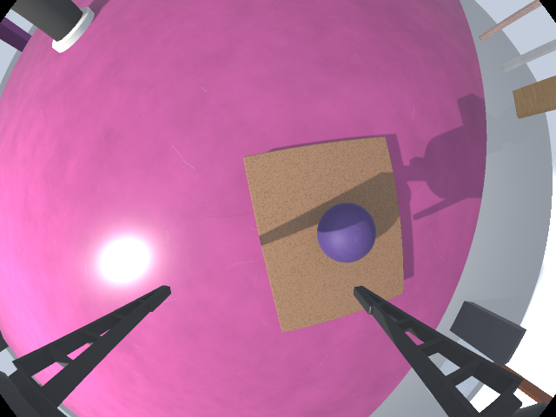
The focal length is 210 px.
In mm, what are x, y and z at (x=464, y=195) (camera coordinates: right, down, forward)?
(233, -17, 186)

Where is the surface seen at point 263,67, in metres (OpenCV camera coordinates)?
(-0.013, -0.131, 0.162)

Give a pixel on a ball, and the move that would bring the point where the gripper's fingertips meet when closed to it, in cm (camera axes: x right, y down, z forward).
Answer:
[346, 232], offset (4.8, -3.2, 1.2)

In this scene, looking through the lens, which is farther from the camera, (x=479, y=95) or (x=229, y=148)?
(x=479, y=95)

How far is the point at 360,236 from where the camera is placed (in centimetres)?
11.2

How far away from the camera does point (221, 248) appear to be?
0.550 feet

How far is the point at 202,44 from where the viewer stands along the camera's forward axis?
15.6cm

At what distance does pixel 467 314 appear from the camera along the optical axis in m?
0.937

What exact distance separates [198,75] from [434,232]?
29.3cm

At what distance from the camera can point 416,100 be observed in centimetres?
17.5

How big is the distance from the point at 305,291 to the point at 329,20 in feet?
0.927

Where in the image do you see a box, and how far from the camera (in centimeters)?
(297,212), 14.9 centimeters

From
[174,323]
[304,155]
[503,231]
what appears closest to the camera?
[304,155]

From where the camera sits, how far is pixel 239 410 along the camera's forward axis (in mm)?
179

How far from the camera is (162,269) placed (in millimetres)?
165

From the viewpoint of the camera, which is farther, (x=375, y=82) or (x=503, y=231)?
(x=503, y=231)

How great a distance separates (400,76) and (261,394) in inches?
15.98

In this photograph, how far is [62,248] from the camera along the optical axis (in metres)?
0.152

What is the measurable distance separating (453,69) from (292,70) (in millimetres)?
260
